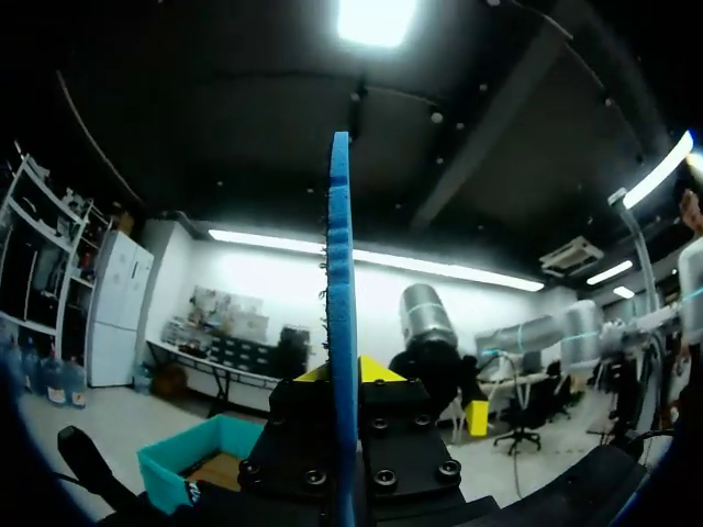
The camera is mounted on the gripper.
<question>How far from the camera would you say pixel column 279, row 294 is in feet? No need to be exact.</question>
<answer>10</answer>
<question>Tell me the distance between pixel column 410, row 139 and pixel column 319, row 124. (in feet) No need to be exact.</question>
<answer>3</answer>
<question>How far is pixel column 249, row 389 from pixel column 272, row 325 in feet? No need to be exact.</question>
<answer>3</answer>
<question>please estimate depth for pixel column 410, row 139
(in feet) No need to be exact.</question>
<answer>7</answer>
